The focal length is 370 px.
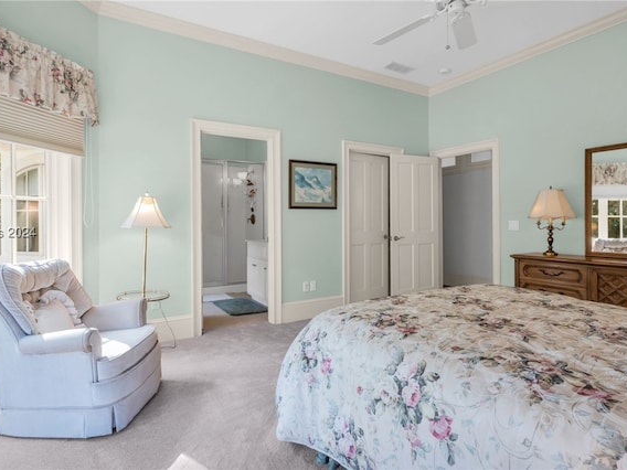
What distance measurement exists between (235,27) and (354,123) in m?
1.74

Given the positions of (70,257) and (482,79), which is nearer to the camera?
(70,257)

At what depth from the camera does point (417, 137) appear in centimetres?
506

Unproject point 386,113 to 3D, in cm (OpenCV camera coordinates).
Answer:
(94, -157, 479)

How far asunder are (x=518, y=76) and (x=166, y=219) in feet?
13.1

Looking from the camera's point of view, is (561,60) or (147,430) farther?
(561,60)

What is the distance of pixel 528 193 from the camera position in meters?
4.07

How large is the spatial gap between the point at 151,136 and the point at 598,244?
417 cm

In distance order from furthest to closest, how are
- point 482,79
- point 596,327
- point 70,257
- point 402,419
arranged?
point 482,79
point 70,257
point 596,327
point 402,419

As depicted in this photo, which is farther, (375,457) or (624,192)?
(624,192)

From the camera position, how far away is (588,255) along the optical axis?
3.48 meters

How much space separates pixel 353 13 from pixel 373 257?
2756mm

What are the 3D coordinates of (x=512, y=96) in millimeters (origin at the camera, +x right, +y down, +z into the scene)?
(2199, -1532, 4164)

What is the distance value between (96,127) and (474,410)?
334 cm

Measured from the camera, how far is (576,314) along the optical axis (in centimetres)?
170

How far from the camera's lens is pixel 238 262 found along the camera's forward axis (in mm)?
6159

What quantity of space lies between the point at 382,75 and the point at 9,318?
4419mm

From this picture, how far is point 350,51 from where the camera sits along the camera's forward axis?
4.01 meters

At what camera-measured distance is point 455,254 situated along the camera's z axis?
21.5 feet

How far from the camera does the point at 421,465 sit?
119 centimetres

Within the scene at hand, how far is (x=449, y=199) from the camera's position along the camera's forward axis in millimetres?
6671

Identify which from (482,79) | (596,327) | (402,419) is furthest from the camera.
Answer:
(482,79)

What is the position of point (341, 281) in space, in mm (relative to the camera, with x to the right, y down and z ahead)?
(333, 562, 4452)
